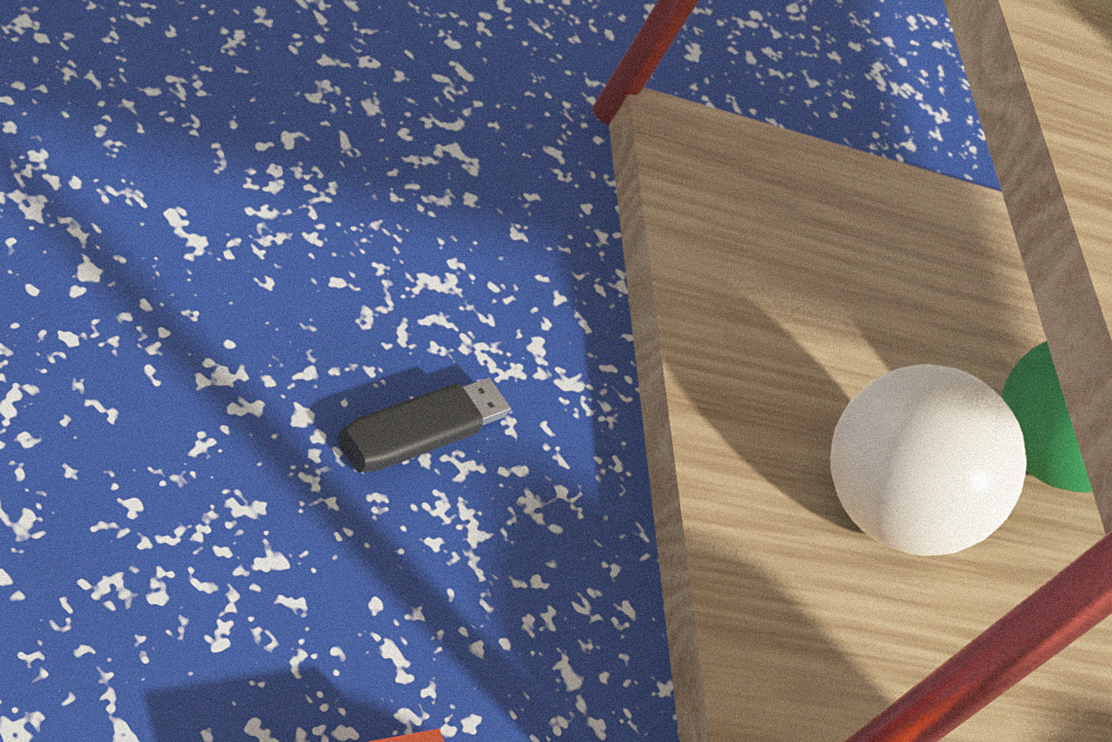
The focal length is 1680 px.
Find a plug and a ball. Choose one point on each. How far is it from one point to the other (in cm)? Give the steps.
Plug: at (420, 425), depth ≈ 47.6 cm
Ball: at (928, 460), depth ≈ 47.4 cm
Offset across the image ≈ 14.3 cm
Depth offset = 47.6 - 47.4 = 0.2 cm
Distance = sqrt(offset across the image^2 + depth offset^2) = sqrt(14.3^2 + 0.2^2) = 14.3 cm
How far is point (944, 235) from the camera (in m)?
0.622
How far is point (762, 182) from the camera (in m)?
0.595
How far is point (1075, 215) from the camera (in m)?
0.350
